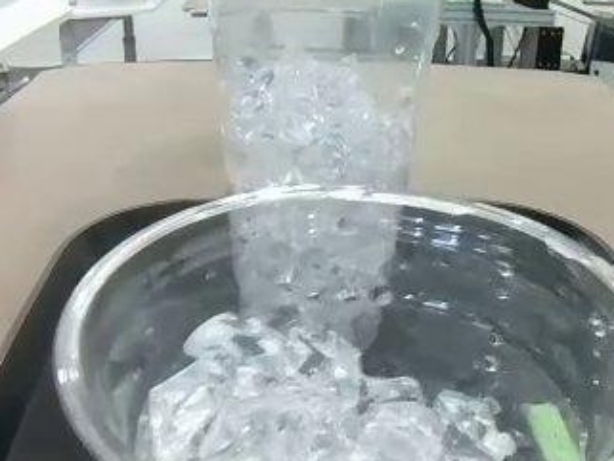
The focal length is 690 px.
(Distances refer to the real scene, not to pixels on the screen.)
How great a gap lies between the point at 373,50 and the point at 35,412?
171 millimetres

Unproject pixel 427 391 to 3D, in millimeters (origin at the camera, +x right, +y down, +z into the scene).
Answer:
(24, 33, 137)

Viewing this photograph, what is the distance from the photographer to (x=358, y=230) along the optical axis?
0.138 metres

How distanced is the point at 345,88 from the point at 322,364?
0.329ft

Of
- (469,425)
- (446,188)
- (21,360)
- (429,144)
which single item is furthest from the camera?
(429,144)

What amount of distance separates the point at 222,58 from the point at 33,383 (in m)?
0.139

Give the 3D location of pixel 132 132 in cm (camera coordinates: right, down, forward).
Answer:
(-12.8, -7.1, 49.6)

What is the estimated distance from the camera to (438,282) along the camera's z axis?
0.454 feet

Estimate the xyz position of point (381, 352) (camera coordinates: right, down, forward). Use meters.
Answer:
(0.015, 0.025, 0.142)

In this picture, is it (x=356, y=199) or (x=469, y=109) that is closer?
(x=356, y=199)

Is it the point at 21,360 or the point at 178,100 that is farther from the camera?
the point at 178,100

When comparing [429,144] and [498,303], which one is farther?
[429,144]

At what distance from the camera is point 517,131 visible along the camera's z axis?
50.9 cm

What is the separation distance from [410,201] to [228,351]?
0.046 meters

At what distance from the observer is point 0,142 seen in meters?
0.483

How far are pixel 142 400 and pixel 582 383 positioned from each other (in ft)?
0.248

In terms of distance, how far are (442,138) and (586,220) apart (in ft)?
0.460

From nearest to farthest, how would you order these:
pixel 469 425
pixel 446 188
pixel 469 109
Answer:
1. pixel 469 425
2. pixel 446 188
3. pixel 469 109

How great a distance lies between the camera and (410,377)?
0.459 ft

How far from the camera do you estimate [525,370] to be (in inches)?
5.03

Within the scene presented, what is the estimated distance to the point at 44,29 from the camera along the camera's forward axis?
0.954 metres

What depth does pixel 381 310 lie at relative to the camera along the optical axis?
5.57 inches

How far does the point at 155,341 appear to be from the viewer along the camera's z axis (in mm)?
117
